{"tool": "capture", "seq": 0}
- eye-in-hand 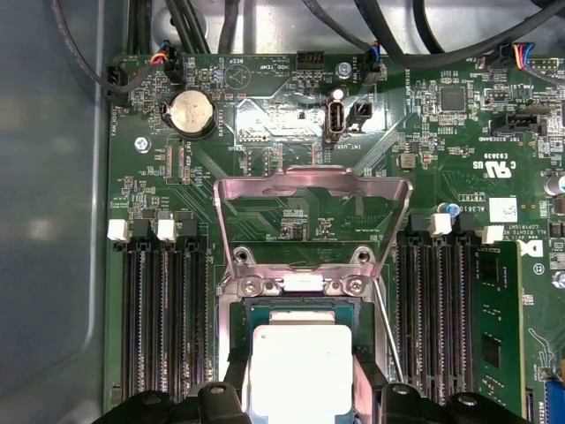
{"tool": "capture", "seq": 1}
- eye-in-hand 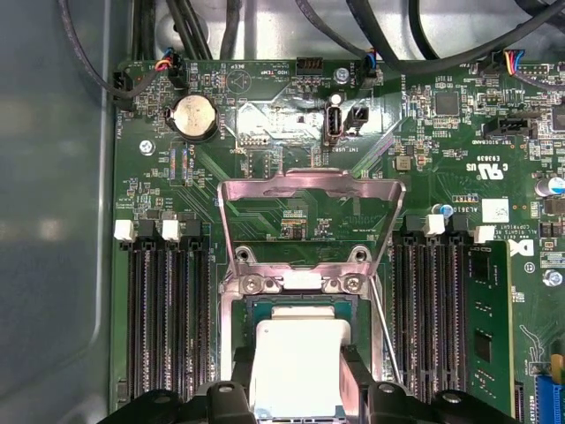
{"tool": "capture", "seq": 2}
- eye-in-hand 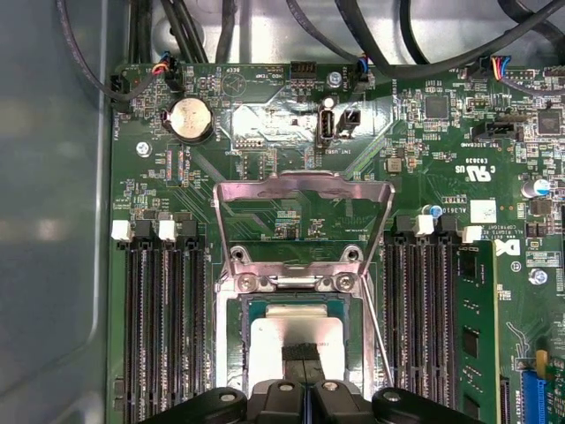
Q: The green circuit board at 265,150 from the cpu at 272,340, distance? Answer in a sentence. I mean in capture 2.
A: A string stretched from the green circuit board at 265,150 to the cpu at 272,340 would measure 0.090 m.
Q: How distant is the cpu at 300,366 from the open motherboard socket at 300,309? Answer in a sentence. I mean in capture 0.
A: The straight-line distance between the open motherboard socket at 300,309 and the cpu at 300,366 is 0.023 m.
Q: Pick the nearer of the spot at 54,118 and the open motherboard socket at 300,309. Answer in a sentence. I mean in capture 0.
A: The nearer to the camera, of the spot at 54,118 and the open motherboard socket at 300,309, is the spot at 54,118.
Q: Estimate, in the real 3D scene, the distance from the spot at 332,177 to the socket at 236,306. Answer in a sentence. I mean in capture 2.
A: The 3D distance between the spot at 332,177 and the socket at 236,306 comes to 0.088 m.
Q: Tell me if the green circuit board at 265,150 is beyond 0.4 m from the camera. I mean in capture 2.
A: No
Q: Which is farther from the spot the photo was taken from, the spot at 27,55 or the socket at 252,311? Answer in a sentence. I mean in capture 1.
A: Of the spot at 27,55 and the socket at 252,311, the more distant from the viewpoint is the socket at 252,311.
